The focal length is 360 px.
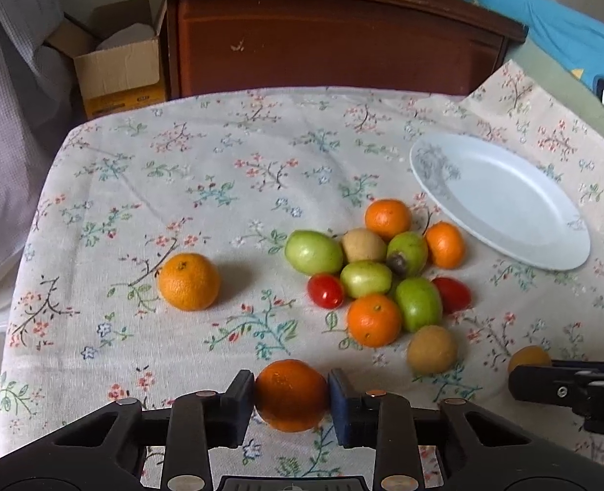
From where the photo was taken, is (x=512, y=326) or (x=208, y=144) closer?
(x=512, y=326)

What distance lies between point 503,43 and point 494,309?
43.2 cm

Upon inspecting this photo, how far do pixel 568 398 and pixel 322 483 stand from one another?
0.143 meters

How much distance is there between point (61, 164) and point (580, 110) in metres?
0.597

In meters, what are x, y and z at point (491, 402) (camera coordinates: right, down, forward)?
(0.110, 0.086, 0.174)

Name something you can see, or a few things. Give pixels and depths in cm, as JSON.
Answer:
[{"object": "worktop", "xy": [205, 158], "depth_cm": 31.5}, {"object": "lone orange", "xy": [189, 281], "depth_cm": 18.7}, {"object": "dark reddish wooden cabinet", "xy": [327, 45], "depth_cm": 38.2}, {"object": "open cardboard box", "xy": [116, 69], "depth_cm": 42.5}]

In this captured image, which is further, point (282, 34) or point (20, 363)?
point (282, 34)

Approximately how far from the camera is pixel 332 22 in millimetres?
360

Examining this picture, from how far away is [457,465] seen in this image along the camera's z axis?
66 mm

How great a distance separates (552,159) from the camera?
1.284ft

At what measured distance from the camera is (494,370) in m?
0.191

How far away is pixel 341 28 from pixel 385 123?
0.126 meters

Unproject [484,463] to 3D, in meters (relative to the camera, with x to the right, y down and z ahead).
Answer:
(0.038, 0.044, 0.059)

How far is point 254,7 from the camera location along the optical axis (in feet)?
1.068

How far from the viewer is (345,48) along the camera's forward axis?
0.390 m

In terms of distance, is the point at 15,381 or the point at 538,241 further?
the point at 538,241

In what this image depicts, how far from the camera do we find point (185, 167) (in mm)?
302

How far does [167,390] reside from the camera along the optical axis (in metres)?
0.164
